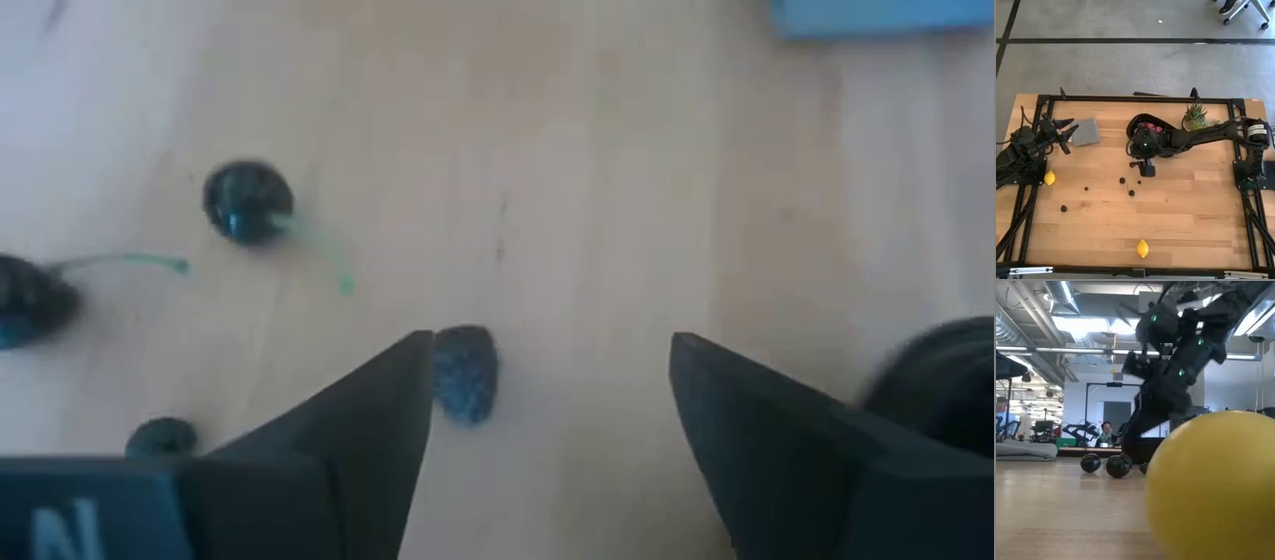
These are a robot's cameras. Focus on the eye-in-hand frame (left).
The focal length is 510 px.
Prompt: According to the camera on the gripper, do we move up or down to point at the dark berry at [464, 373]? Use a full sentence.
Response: Aiming the end effector at the dark berry at [464, 373] requires, in the camera image, a move down.

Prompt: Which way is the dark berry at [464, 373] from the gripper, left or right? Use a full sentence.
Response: To center on the dark berry at [464, 373], the arm must translate left.

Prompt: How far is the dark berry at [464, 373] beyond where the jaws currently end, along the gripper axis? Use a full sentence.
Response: Along the gripper's pointing direction, the dark berry at [464, 373] lies ahead of the fingertips by 2.4 cm.

